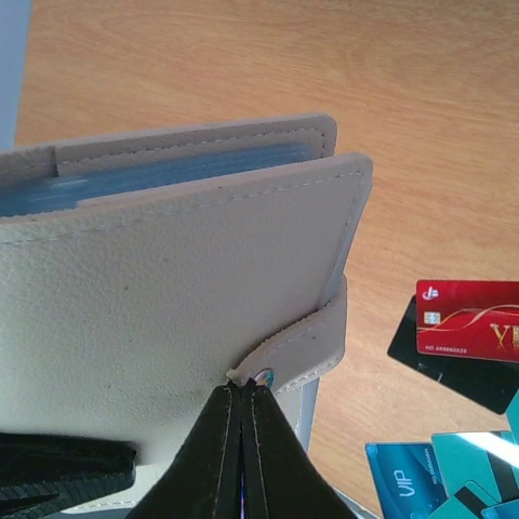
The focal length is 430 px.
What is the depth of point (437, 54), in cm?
29.2
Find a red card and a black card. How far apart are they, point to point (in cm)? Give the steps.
Red card: pixel (476, 319), depth ≈ 29.3 cm
Black card: pixel (491, 383), depth ≈ 29.1 cm
Gap across the image ≈ 4.5 cm
Depth gap = 29.3 - 29.1 = 0.2 cm
Distance = √(gap across the image² + depth gap²) = √(4.5² + 0.2²) = 4.5 cm
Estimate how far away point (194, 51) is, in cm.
40.1
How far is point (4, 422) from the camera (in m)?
0.079
